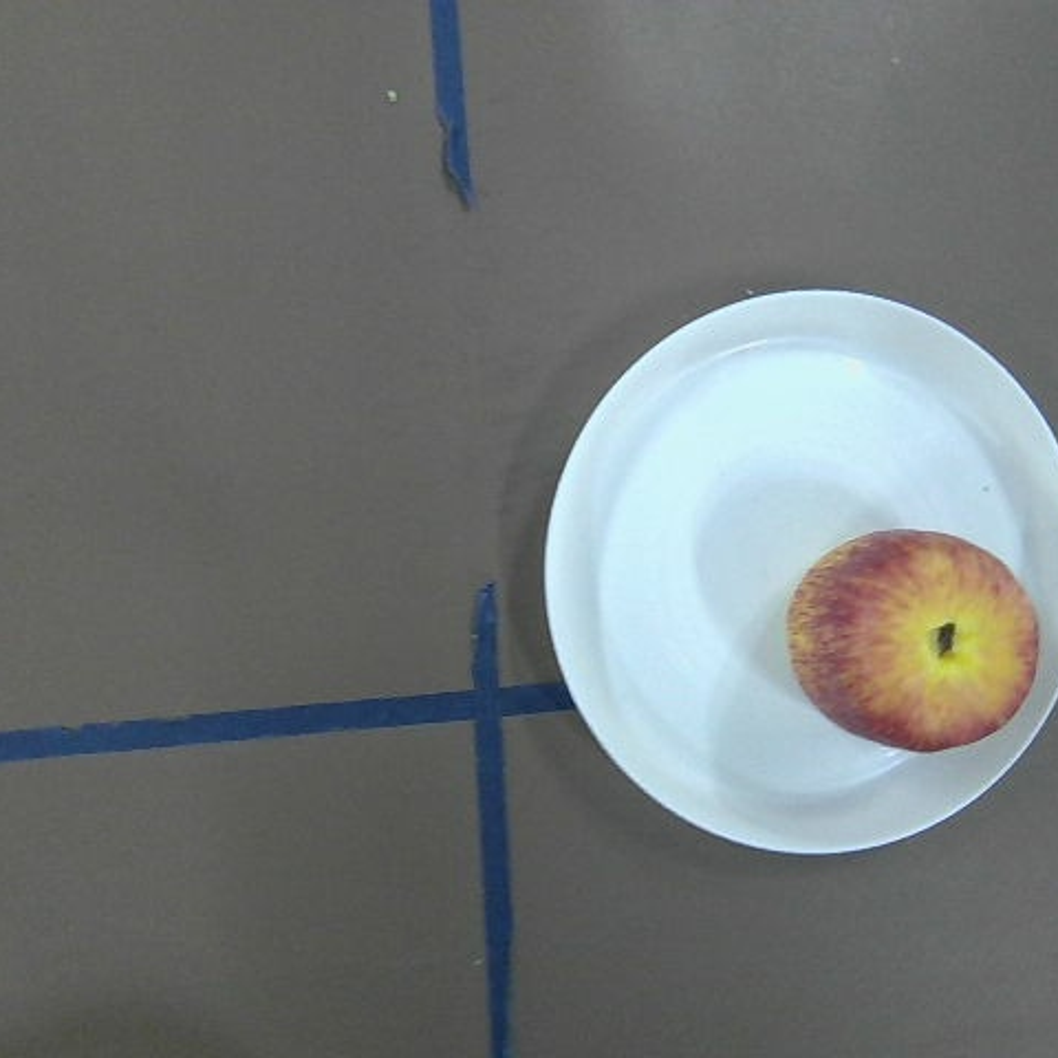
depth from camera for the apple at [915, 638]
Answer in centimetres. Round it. 30 centimetres
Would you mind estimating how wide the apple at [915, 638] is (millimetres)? 72 millimetres
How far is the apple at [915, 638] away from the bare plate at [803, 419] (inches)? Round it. 4 inches
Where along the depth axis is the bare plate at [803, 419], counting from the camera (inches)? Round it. 14 inches
